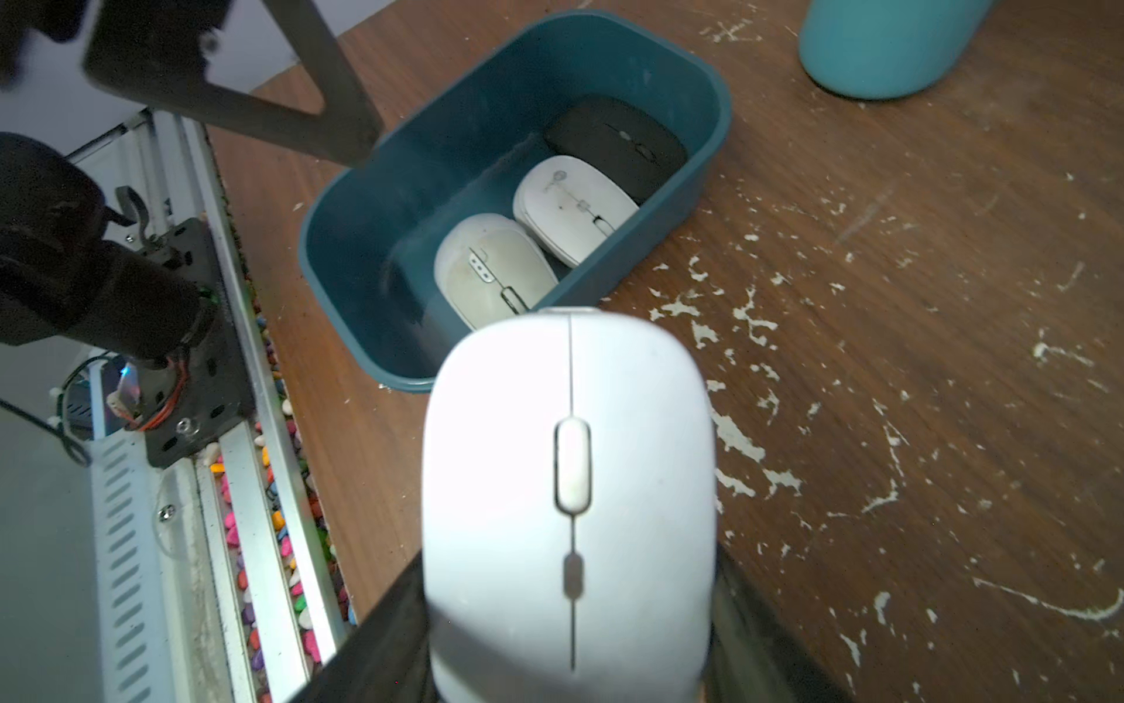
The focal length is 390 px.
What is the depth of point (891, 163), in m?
0.251
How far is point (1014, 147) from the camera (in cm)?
24.1
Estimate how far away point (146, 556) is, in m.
0.239
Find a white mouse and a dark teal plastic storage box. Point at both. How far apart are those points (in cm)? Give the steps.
White mouse: at (571, 389), depth ≈ 7.0 cm
Dark teal plastic storage box: at (446, 167), depth ≈ 27.2 cm
Gap in the image plane ≈ 14.6 cm
Depth gap = 27.2 - 7.0 = 20.2 cm
Distance = sqrt(gap in the image plane^2 + depth gap^2) = sqrt(14.6^2 + 20.2^2) = 24.9 cm
